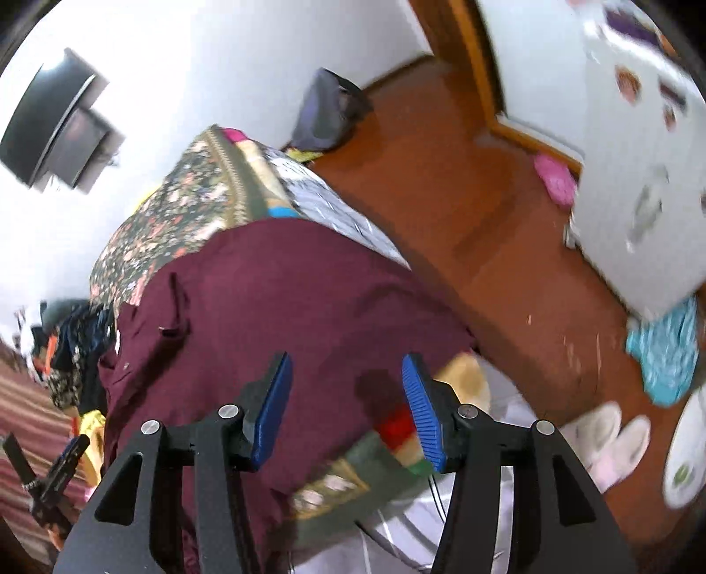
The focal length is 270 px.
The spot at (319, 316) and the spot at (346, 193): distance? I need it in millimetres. ~973 millimetres
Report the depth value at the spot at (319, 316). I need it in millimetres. 188 millimetres, roughly.
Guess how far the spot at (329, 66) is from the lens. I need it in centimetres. Close to 121.0 centimetres.
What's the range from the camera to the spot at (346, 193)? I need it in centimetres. Somewhere near 106.4 centimetres.
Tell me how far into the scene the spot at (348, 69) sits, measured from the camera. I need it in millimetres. Around 1268 millimetres.
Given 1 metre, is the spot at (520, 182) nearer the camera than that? yes
